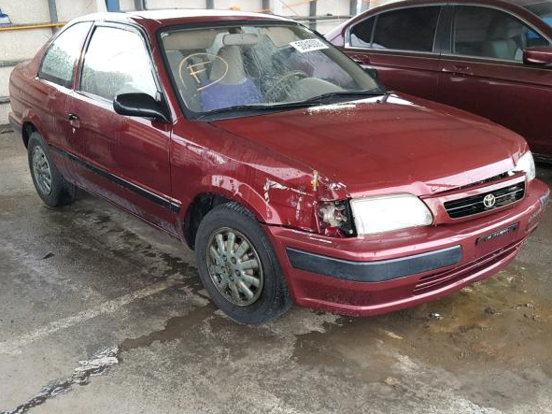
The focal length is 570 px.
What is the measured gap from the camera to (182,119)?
291cm

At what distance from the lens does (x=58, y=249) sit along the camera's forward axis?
12.7ft

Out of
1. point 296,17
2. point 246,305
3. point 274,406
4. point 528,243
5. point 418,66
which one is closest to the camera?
point 274,406

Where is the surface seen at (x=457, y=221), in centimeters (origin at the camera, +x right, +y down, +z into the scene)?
(79, 6, 248)

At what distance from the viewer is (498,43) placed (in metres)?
4.85

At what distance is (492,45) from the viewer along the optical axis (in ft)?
16.0

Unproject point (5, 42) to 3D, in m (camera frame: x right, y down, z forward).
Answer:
(-3.65, -2.22, 7.74)

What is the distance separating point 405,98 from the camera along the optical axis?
3473 millimetres

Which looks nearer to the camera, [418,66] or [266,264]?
[266,264]

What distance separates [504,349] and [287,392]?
105 centimetres

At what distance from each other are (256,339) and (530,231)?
148 cm

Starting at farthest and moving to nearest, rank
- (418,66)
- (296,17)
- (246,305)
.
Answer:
(296,17) → (418,66) → (246,305)

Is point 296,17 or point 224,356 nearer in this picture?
point 224,356

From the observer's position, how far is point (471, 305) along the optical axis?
10.0 ft

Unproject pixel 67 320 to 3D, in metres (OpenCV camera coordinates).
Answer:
(-1.09, 0.59, 3.00)

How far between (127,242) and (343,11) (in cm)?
1020

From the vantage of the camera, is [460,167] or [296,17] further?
[296,17]

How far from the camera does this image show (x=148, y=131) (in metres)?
3.09

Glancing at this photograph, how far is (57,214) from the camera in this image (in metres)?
4.52

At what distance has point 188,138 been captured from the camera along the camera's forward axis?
112 inches

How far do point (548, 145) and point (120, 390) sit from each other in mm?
3834

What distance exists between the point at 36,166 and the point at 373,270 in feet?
10.8

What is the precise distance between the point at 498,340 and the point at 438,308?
0.37m
